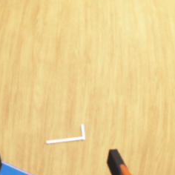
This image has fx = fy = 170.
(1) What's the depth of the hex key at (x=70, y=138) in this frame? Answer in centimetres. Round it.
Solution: 35 cm
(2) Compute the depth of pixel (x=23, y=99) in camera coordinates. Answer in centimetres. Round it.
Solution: 37 cm
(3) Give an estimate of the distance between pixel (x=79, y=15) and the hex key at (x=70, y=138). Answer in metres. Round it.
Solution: 0.31 m
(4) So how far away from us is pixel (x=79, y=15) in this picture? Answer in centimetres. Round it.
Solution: 43 cm
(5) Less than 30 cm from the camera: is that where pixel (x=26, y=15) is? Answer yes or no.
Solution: no
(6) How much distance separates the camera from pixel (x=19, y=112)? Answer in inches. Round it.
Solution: 14 in
